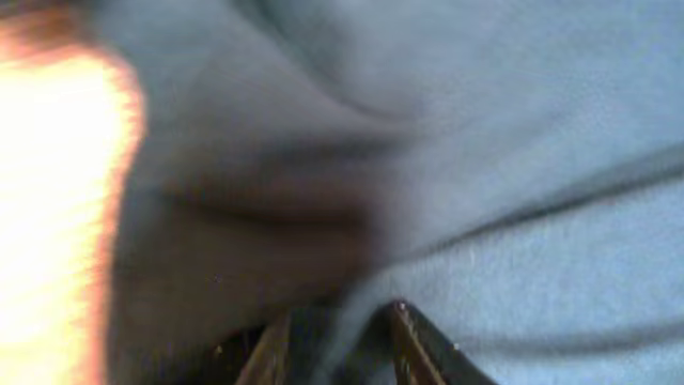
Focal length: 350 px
the depth at the point at x=528, y=297 in centimeters? 10.6 centimetres
The point at x=601, y=155 is how far from the camera in centimeters? 11.0 centimetres
Find the depth of the point at x=651, y=260. Use centimeters. 11.0 centimetres
